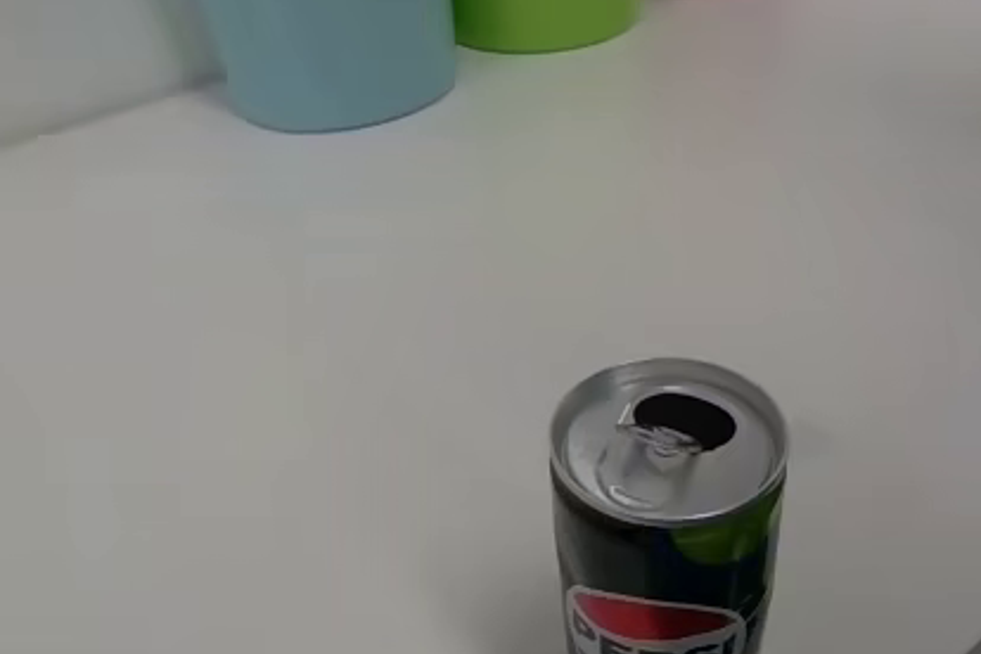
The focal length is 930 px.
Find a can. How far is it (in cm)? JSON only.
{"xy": [664, 510], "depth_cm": 19.1}
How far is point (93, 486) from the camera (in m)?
0.356
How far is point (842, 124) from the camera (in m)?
0.541
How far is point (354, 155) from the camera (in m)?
0.552
